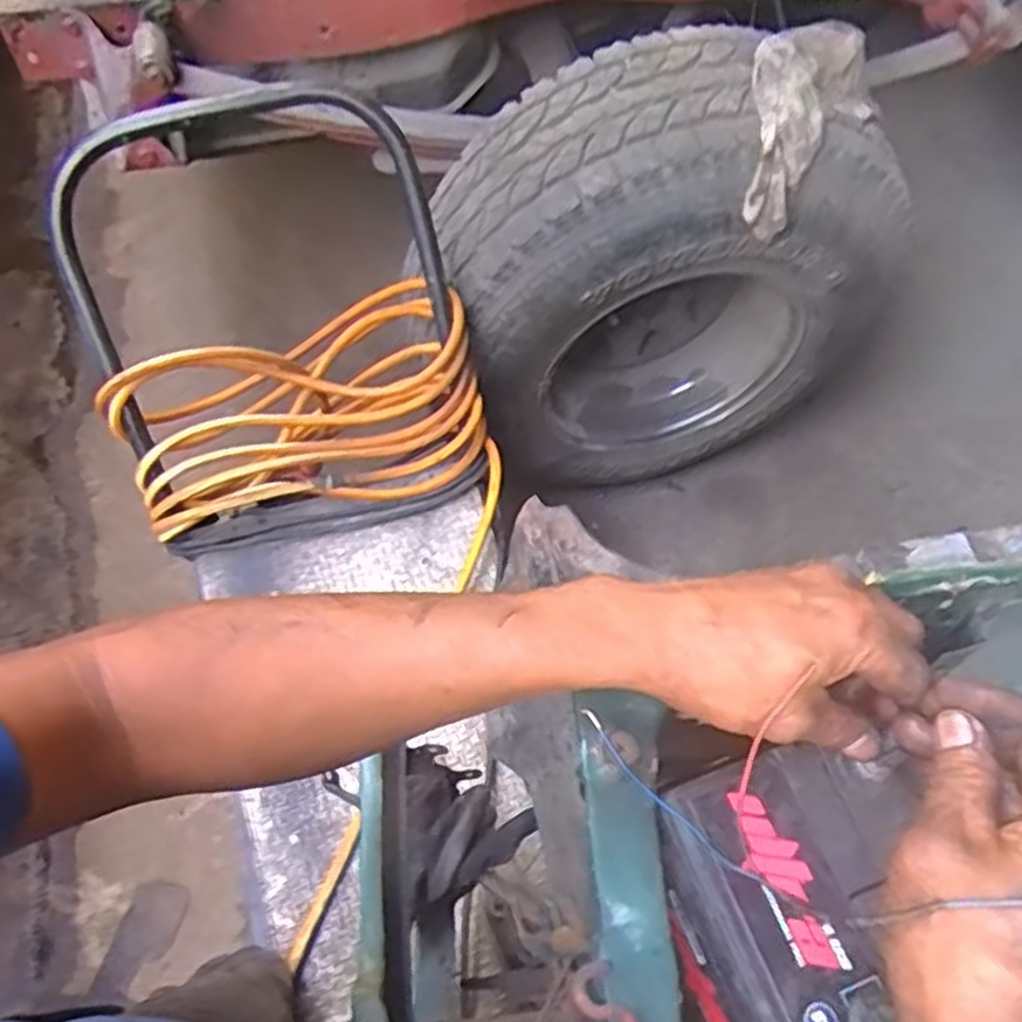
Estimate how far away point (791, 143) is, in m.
0.965
